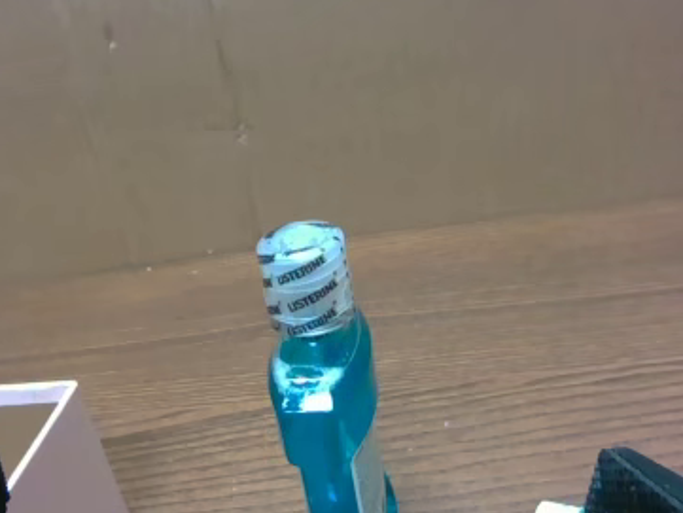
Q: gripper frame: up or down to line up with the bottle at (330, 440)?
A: Down.
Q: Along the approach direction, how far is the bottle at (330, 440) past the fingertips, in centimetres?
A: Approx. 9.1 centimetres.
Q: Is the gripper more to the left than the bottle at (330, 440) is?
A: Yes.
